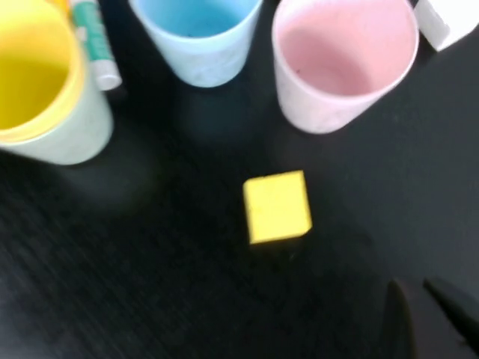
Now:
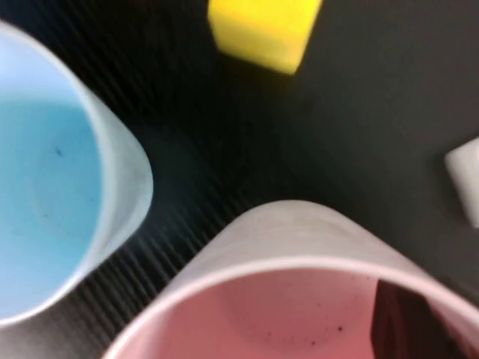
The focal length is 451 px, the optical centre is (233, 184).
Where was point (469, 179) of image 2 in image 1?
[434, 23]
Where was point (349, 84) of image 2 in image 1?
out of view
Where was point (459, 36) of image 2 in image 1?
out of view
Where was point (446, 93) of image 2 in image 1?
out of view
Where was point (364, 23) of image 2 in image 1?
out of view
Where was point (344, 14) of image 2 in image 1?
out of view
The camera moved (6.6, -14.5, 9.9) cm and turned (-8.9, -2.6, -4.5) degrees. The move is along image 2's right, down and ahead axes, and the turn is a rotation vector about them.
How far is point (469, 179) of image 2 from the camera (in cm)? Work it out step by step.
Same point in image 1: (434, 23)
Lens distortion: small
Corrected for the turn = (434, 23) rotated by (8.9, 2.6, 4.5) degrees = (490, -47)
Disparity in y = -47 - 179 = -226 px
Pixels from centre = -47 - 184 = -231 px
Depth = (focal length * move down - pixels from centre * move ahead) / disparity = (451 * (-14.5) - (-231) * 9.9) / (-226) = (-6539.5 - (-2286.9)) / (-226) = -4252.6 / (-226) = 18.8 cm
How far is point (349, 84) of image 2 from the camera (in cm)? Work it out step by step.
Same point in image 1: out of view, so can't triangulate
Depth ≈ 19.1 cm
